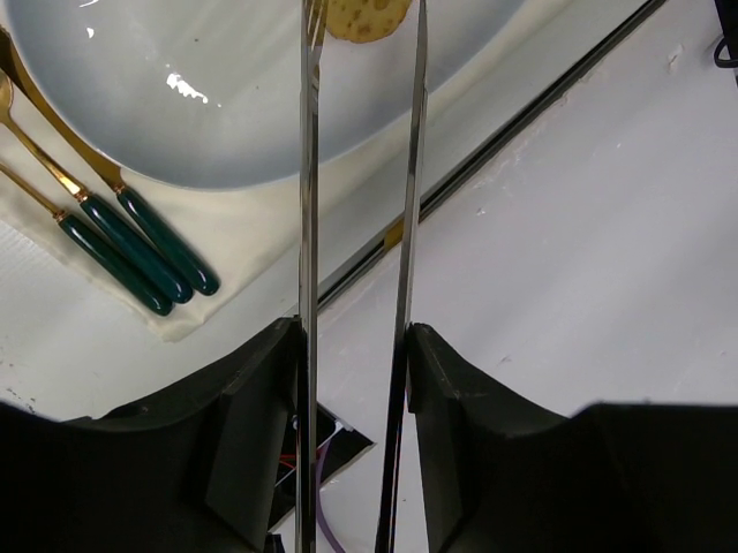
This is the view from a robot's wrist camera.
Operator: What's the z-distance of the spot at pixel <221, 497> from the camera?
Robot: 8.0cm
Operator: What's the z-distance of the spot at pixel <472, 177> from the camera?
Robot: 32.3cm
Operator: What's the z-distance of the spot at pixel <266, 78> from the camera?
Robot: 26.0cm
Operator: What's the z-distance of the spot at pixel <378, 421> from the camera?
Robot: 38.4cm
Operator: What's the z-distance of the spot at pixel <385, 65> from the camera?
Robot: 27.2cm
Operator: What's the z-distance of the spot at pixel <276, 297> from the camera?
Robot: 31.9cm
